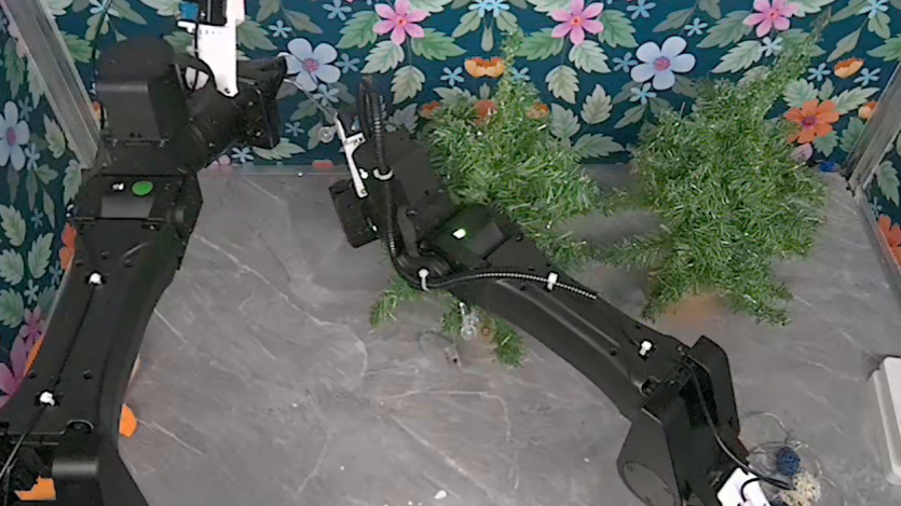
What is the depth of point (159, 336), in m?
1.048
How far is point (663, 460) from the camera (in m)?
0.591
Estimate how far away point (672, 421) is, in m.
0.590
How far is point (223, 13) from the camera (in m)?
0.681
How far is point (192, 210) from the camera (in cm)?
64.0
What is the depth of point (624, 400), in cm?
61.3
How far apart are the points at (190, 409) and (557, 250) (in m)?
0.503
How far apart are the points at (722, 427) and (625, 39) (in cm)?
62.0
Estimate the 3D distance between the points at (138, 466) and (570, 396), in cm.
52.5
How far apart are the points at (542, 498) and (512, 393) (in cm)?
13.8
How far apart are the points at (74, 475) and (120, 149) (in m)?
0.275
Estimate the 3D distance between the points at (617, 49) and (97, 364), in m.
0.841
